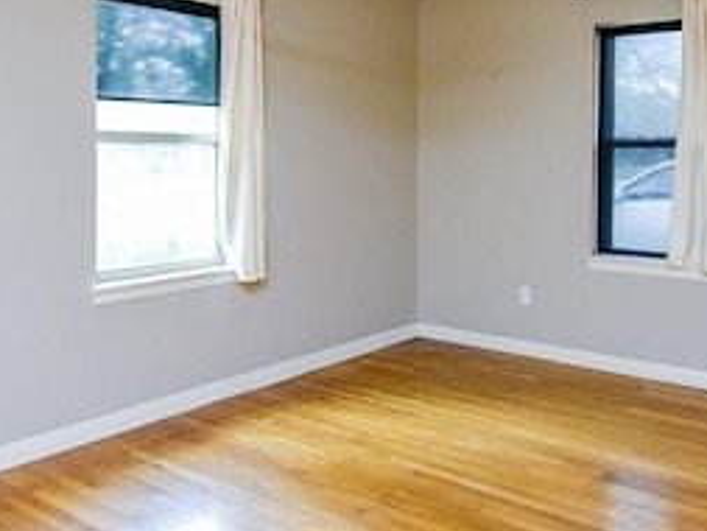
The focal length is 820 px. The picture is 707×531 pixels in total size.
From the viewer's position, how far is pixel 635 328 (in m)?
5.03

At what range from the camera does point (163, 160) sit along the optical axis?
417 cm

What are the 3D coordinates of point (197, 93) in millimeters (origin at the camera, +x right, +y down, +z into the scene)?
(-829, -921, 4260)

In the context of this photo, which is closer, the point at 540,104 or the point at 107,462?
the point at 107,462

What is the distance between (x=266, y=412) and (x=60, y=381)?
1078 mm

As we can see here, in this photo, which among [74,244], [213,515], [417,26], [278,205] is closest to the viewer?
[213,515]

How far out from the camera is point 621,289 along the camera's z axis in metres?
5.05

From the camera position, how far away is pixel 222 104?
431 cm

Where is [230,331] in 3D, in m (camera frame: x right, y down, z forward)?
(-0.68, 0.34, 4.59)

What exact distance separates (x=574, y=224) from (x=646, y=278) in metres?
0.54

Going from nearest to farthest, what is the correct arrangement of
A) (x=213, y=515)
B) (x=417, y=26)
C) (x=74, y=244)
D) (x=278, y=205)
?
(x=213, y=515) → (x=74, y=244) → (x=278, y=205) → (x=417, y=26)

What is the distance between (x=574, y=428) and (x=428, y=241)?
2078 mm

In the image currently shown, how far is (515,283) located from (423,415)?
1507 mm

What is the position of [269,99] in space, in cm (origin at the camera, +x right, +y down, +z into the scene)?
(-48, -97, 463)

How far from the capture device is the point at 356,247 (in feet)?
17.7

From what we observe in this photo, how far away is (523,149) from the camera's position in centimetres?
534

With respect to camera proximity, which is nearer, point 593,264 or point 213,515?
point 213,515

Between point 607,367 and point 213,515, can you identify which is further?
point 607,367

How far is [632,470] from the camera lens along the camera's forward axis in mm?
3610

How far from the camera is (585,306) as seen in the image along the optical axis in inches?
205

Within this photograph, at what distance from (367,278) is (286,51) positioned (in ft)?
5.36

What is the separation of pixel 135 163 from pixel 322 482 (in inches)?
69.7

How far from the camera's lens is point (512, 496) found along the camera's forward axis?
3366 millimetres
